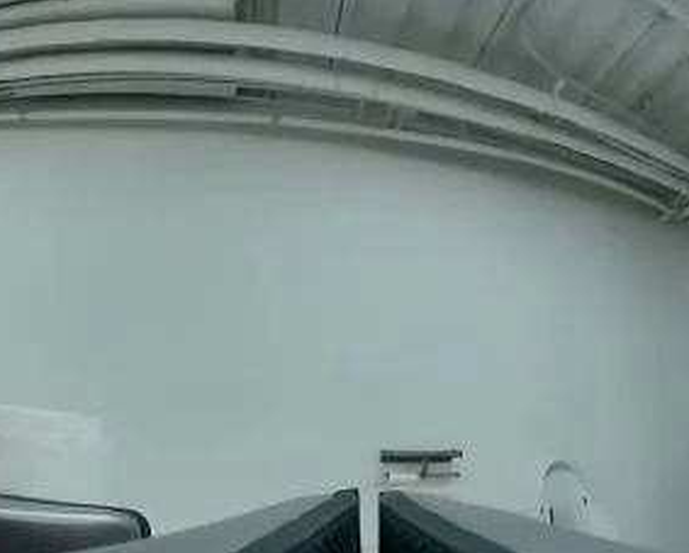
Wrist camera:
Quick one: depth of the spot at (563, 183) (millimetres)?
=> 2131
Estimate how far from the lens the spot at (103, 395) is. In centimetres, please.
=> 122.9
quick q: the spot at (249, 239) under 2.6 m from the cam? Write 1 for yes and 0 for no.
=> 1
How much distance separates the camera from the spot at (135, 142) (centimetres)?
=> 169.1
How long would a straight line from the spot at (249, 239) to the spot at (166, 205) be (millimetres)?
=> 424
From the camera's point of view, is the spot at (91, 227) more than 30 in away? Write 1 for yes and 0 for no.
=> 1
